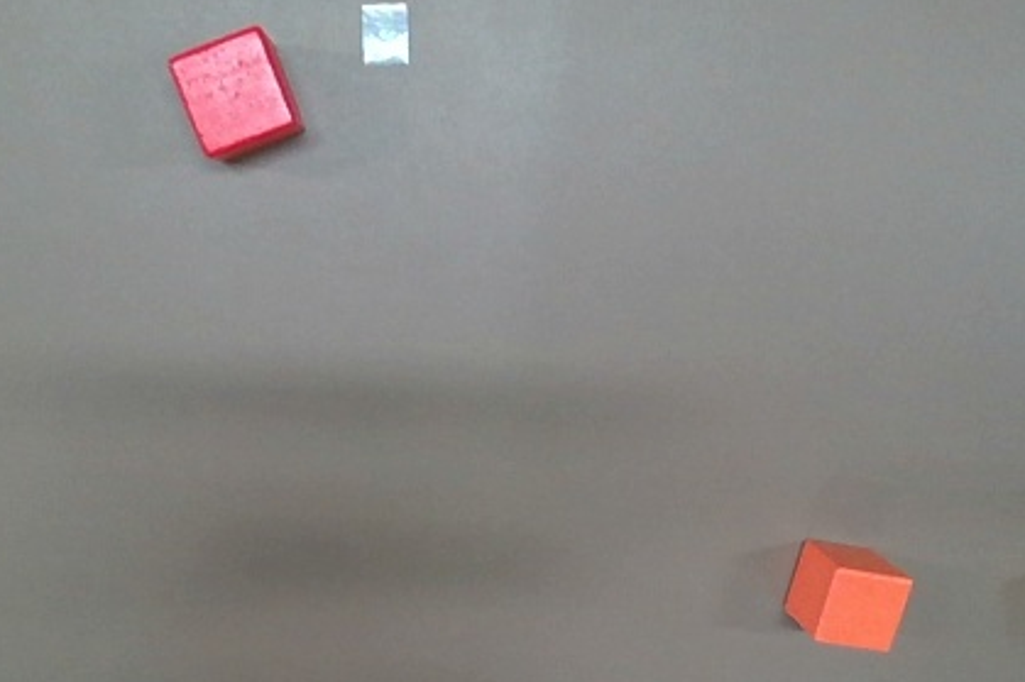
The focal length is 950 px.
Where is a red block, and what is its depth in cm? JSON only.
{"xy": [236, 94], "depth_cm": 46.2}
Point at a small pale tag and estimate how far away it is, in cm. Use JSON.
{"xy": [382, 35], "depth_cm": 50.4}
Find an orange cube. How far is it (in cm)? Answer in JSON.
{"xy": [847, 595], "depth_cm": 56.1}
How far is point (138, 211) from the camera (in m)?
0.52
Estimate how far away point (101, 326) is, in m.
0.54
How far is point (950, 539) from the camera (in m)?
0.61
